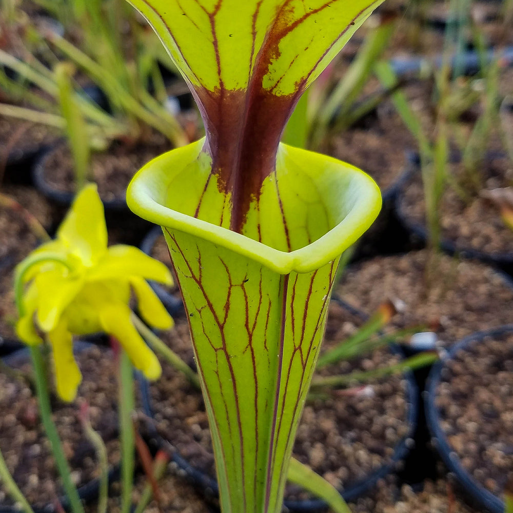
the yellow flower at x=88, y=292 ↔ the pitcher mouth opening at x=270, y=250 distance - 115 millimeters
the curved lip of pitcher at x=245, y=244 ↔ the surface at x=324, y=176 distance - 39 millimeters
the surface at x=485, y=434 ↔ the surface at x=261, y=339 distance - 184 millimeters
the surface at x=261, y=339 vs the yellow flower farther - the yellow flower
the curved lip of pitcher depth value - 189 millimeters
